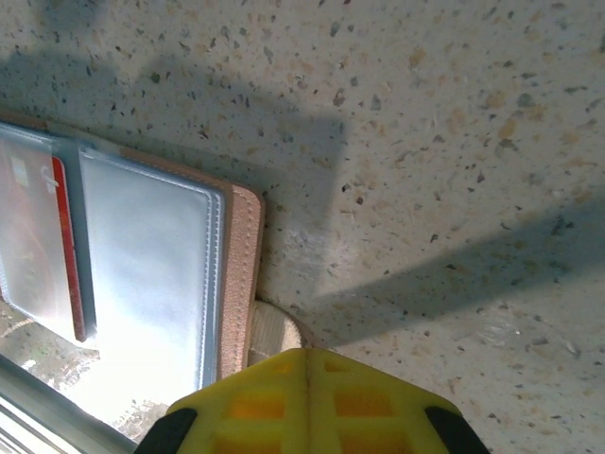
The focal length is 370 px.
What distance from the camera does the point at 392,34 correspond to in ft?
0.28

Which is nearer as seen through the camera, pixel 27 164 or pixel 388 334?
pixel 388 334

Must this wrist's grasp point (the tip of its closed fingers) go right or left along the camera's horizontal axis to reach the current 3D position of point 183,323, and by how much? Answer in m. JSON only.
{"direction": "left", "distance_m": 0.044}

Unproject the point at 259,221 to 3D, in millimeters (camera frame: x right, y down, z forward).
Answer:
(-13, -3, 111)

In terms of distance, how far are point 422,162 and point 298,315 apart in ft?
0.21

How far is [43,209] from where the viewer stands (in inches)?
5.76

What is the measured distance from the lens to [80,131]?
140 mm

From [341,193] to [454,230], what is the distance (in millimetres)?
31

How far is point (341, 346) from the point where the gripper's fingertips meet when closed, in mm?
30

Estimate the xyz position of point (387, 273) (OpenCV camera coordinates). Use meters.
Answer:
(0.024, 0.012, 0.106)

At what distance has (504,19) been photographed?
7.7cm

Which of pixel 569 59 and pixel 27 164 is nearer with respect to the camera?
pixel 569 59

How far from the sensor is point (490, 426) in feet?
0.35

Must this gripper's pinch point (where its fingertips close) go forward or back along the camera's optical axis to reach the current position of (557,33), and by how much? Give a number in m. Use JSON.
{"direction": "back", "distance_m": 0.019}

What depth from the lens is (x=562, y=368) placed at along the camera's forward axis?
0.09m

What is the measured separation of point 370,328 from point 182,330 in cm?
6.8

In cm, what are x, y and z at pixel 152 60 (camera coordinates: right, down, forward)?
(-4.8, -5.4, 11.6)

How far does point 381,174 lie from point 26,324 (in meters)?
0.22

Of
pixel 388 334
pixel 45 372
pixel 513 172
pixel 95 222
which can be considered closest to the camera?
pixel 513 172

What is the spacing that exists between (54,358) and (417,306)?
20.8 cm

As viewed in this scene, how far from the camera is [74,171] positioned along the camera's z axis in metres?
0.13

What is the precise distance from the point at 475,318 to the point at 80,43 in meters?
0.15

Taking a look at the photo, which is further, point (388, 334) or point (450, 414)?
point (388, 334)

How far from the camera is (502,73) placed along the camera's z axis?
3.14 inches

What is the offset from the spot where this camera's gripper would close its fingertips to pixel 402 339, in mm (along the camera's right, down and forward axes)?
(28, -2, 18)

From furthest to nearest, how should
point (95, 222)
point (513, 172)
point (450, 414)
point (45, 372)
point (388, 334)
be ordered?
point (45, 372) → point (95, 222) → point (388, 334) → point (513, 172) → point (450, 414)

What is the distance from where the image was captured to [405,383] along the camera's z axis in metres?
0.07
